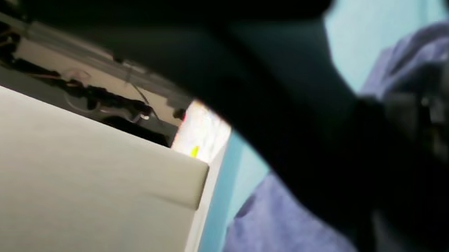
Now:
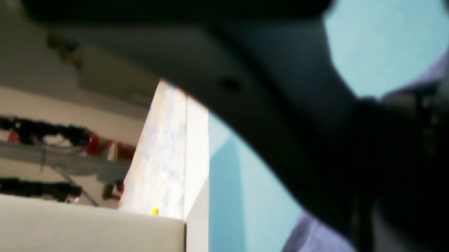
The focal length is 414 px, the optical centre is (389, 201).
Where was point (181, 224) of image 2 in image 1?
[205, 166]
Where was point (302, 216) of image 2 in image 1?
[253, 191]
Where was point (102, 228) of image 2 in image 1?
[146, 157]
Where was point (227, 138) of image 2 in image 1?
hidden
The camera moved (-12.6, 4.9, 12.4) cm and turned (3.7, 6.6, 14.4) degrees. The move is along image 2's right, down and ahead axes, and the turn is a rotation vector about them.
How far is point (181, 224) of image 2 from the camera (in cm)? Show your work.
Same point in image 1: (205, 166)
Lens distortion: small
With the camera's turn undone = (205, 166) rotated by (-3.7, -6.6, -14.4) degrees = (145, 247)
Parallax in x = 145 - 181 = -36 px
Pixels from centre = 145 - 389 = -244 px
Depth = (focal length · move right - pixels from centre · move ahead) / parallax = (414 · (-12.6) - (-244) · 12.4) / (-36) = (-5216.4 - (-3025.6)) / (-36) = -2190.8 / (-36) = 60.9 cm
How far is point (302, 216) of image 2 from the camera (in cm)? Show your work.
Same point in image 1: (253, 191)
Lens distortion: small
With the camera's turn undone = (253, 191) rotated by (-3.7, -6.6, -14.4) degrees = (203, 260)
Parallax in x = 203 - 302 = -99 px
Pixels from centre = 203 - 389 = -186 px
Depth = (focal length · move right - pixels from centre · move ahead) / parallax = (414 · (-12.6) - (-186) · 12.4) / (-99) = (-5216.4 - (-2306.4)) / (-99) = -2910 / (-99) = 29.4 cm
